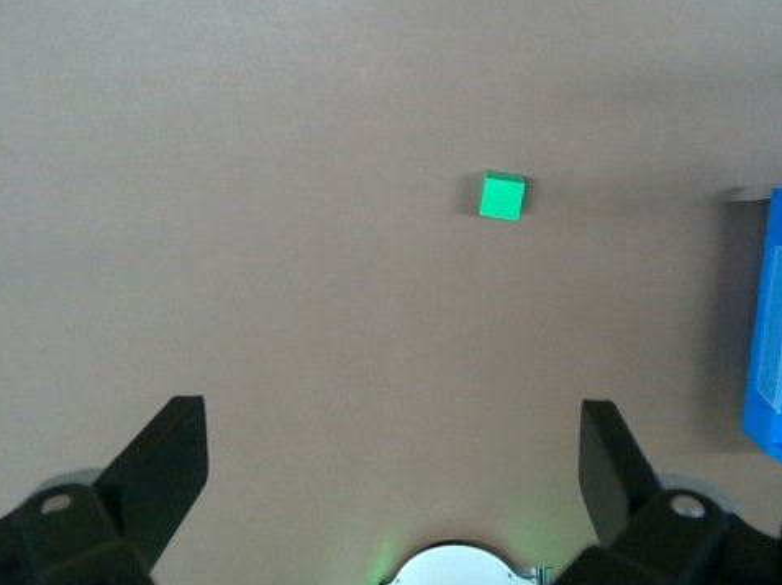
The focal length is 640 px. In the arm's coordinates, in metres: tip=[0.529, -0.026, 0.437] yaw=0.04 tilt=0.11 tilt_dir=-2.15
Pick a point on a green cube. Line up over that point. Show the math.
Green cube: at (502, 197)
Spot straight below the gripper: (453, 184)
Offset right in the image ≈ 0.045 m
Offset up in the image ≈ -0.010 m
Image right, in the arm's axes = (cos(yaw), sin(yaw)) = (cos(0.04), sin(0.04)) = (0.999, 0.040)
Image up, in the arm's axes = (-sin(yaw), cos(yaw)) = (-0.040, 0.999)
Move = offset right × image right + offset up × image up = 0.045 × (0.999, 0.040) + (-0.010) × (-0.040, 0.999) = (0.045, -0.008) m
Goal = tip + move = (0.529, -0.026) + (0.045, -0.008) = (0.574, -0.034) m
Length of the move = √(0.045² + (-0.008)²) = 0.046 m
Lined up to begin with (within 0.02 m)? 0.046 ≥ 0.02, so no
